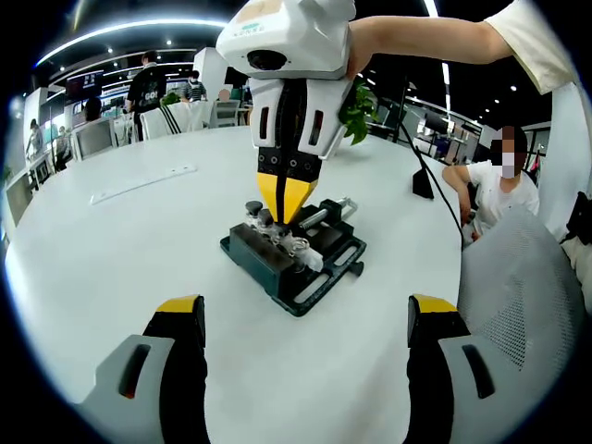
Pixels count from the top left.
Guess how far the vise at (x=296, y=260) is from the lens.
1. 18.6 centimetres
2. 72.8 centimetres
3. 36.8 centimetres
1. 18.6 centimetres
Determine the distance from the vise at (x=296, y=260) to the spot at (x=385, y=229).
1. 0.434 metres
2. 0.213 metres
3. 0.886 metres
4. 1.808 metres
2. 0.213 metres
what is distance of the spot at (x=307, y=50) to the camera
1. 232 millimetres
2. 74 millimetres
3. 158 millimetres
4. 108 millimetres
2. 74 millimetres
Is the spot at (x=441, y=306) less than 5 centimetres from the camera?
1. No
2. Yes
1. No
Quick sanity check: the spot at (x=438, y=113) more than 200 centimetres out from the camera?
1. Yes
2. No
1. Yes
